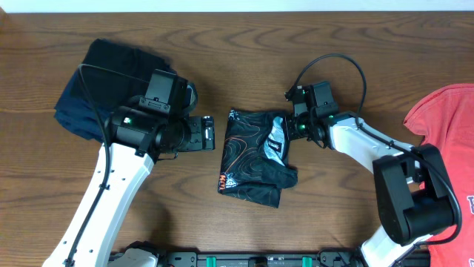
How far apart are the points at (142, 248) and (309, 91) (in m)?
0.485
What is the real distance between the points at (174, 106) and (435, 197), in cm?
41.1
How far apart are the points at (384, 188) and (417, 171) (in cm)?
7.3
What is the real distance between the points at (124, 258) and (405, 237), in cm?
47.2
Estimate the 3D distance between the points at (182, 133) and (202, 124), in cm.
5.2
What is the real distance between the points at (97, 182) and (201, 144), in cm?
23.0
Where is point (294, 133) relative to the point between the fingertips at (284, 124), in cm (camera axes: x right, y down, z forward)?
1.2, 2.5, -10.1
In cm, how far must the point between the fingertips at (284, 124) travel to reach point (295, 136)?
10.6
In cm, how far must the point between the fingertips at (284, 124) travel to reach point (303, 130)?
13.3
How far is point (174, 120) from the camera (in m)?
0.590
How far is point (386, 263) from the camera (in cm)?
61.8
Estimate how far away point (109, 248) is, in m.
0.439
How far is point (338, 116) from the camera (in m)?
0.684
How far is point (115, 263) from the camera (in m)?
0.581
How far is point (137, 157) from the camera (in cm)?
44.8
